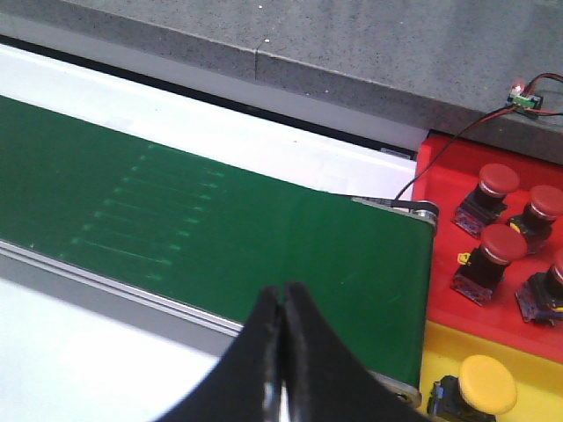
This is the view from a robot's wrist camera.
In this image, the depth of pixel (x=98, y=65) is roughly 615 mm.
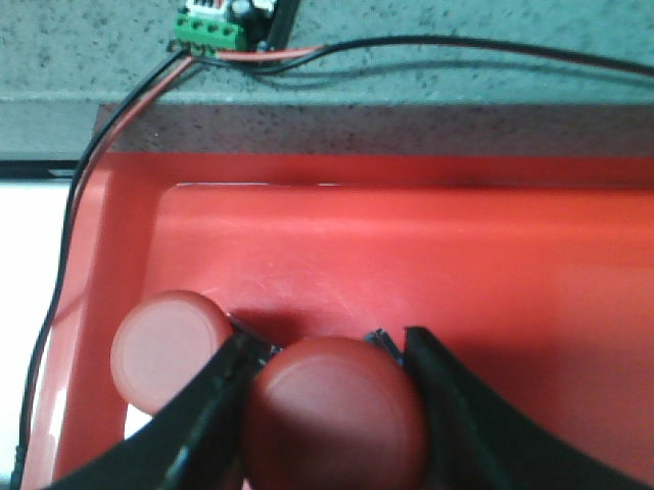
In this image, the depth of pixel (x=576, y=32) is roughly 153 mm.
